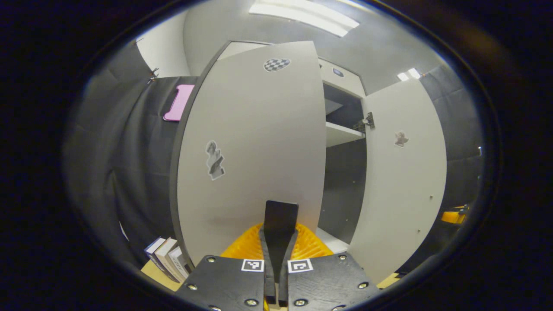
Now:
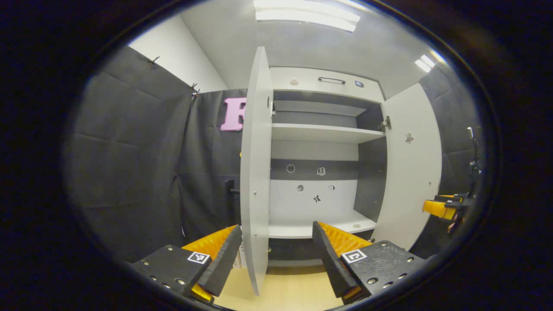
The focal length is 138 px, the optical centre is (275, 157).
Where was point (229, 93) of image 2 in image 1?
[185, 79]
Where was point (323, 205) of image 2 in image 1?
hidden
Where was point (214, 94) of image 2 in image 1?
[170, 80]
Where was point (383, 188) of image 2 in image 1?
[358, 203]
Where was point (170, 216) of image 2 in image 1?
[108, 217]
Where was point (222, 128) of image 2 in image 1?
[165, 117]
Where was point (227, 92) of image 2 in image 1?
[184, 78]
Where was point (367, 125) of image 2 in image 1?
[339, 124]
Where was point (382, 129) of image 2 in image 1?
[361, 129]
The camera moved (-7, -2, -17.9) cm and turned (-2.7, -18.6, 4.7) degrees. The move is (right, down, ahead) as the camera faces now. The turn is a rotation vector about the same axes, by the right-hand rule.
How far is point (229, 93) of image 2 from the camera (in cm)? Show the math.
In image 1: (185, 79)
Lens distortion: too large to triangulate
Estimated depth ≈ 103.2 cm
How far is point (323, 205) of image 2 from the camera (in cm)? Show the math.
In image 1: hidden, so can't triangulate
Estimated depth ≈ 73.0 cm
